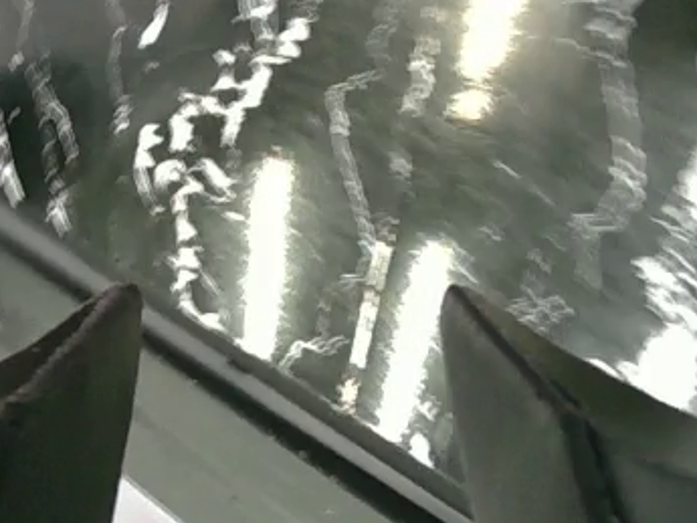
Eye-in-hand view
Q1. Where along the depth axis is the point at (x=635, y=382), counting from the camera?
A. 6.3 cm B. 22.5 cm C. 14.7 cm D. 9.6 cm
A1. B

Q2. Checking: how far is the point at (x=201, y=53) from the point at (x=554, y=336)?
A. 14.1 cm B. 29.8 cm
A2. A

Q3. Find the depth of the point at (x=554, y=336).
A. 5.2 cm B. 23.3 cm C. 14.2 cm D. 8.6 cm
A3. B

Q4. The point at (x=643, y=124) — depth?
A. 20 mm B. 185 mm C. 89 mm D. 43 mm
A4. B

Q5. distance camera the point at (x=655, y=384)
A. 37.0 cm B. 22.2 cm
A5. B

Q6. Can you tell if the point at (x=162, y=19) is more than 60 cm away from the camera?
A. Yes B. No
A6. B

